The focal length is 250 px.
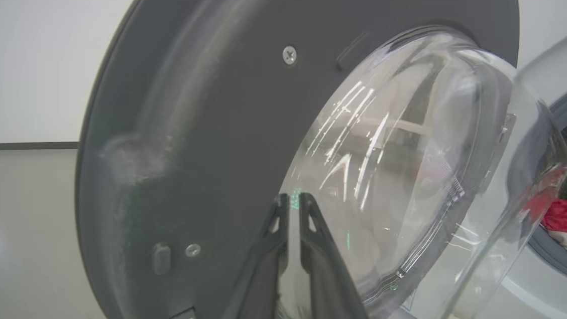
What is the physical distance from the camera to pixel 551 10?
262mm

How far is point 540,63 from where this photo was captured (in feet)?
0.967

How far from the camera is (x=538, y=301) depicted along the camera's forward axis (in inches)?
14.80

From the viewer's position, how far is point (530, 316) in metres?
0.384

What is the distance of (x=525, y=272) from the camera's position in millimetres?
381

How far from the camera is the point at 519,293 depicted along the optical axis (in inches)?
15.51

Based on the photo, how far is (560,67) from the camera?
0.930 ft

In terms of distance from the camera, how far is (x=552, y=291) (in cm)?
36.0

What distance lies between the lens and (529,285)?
38.1 centimetres
